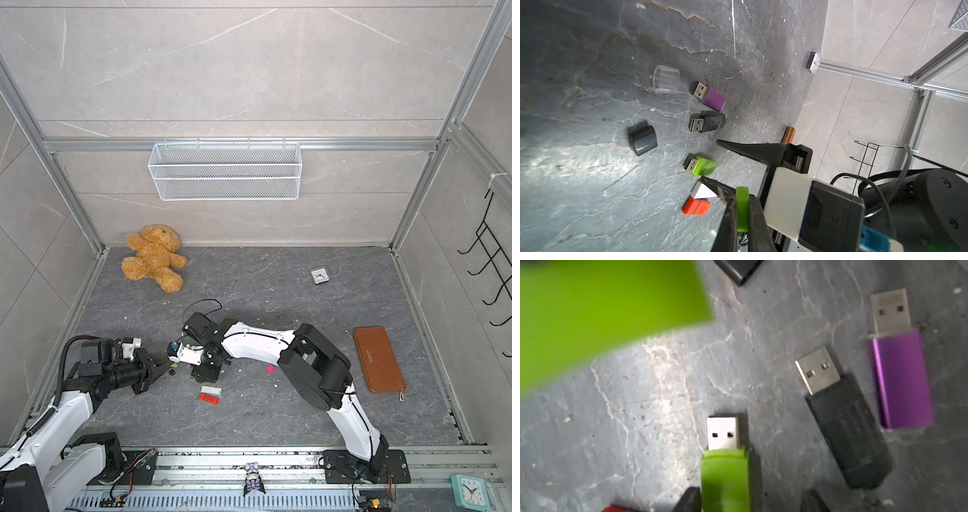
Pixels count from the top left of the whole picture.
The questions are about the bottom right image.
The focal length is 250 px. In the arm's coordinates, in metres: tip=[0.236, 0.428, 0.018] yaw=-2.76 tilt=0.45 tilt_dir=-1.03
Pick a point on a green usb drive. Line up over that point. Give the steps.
Green usb drive: pixel (727, 501)
Going straight down, the gripper lands at: (755, 499)
Offset right in the picture: about -0.010 m
Offset up in the picture: about 0.001 m
Picture right, in the arm's axes = (cos(yaw), sin(yaw)) = (cos(-2.76), sin(-2.76)) = (-0.928, -0.372)
Picture up, in the arm's axes = (-sin(yaw), cos(yaw)) = (0.372, -0.928)
Move = offset right * picture right + offset up * picture up = -0.010 * (-0.928, -0.372) + 0.001 * (0.372, -0.928) = (0.010, 0.003) m
New position = tip + move = (0.236, 0.428) + (0.010, 0.003) = (0.246, 0.431) m
Length of the move = sqrt(0.010^2 + 0.003^2) = 0.010 m
Lined up before the move (within 0.02 m)? 0.010 < 0.02, so yes
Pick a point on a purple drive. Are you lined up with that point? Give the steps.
Purple drive: pixel (901, 379)
Going straight down, the gripper lands at: (755, 499)
Offset right in the picture: about 0.052 m
Offset up in the picture: about 0.043 m
Picture right, in the arm's axes = (cos(yaw), sin(yaw)) = (cos(-2.76), sin(-2.76)) = (-0.928, -0.372)
Picture up, in the arm's axes = (-sin(yaw), cos(yaw)) = (0.372, -0.928)
Move = offset right * picture right + offset up * picture up = 0.052 * (-0.928, -0.372) + 0.043 * (0.372, -0.928) = (-0.032, -0.059) m
New position = tip + move = (0.236, 0.428) + (-0.032, -0.059) = (0.204, 0.369) m
Length of the move = sqrt((-0.032)^2 + (-0.059)^2) = 0.067 m
Lined up (within 0.02 m)? 0.067 >= 0.02, so no
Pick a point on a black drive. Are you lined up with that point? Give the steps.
Black drive: pixel (844, 418)
Going straight down, the gripper lands at: (755, 499)
Offset right in the picture: about 0.033 m
Offset up in the picture: about 0.030 m
Picture right, in the arm's axes = (cos(yaw), sin(yaw)) = (cos(-2.76), sin(-2.76)) = (-0.928, -0.372)
Picture up, in the arm's axes = (-sin(yaw), cos(yaw)) = (0.372, -0.928)
Move = offset right * picture right + offset up * picture up = 0.033 * (-0.928, -0.372) + 0.030 * (0.372, -0.928) = (-0.019, -0.040) m
New position = tip + move = (0.236, 0.428) + (-0.019, -0.040) = (0.217, 0.388) m
Length of the move = sqrt((-0.019)^2 + (-0.040)^2) = 0.044 m
Lined up (within 0.02 m)? 0.044 >= 0.02, so no
